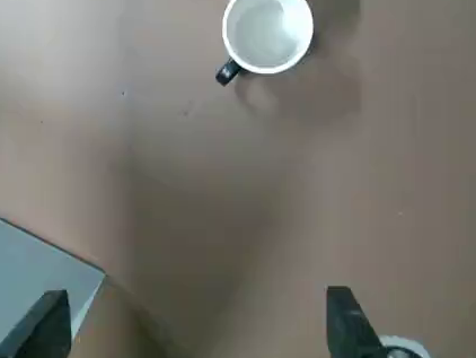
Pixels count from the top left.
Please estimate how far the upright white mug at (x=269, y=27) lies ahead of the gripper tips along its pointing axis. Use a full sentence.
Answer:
The gripper's remaining advance to be level with the upright white mug at (x=269, y=27) is 40.1 cm.
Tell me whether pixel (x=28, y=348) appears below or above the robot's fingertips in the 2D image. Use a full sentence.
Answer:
In the 2D image, pixel (x=28, y=348) is below the robot's fingertips.
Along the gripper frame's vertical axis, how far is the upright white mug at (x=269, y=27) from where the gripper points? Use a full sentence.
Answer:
Viewed through the wrist-mounted camera, the upright white mug at (x=269, y=27) is displaced vertically from the gripper's boresight by 14.6 cm up.
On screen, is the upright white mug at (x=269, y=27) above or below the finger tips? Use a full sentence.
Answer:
In the image, the upright white mug at (x=269, y=27) is above the finger tips.
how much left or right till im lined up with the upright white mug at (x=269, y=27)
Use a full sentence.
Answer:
For the fingers to line up with the upright white mug at (x=269, y=27), the hand should shift 6.0 cm to the right.
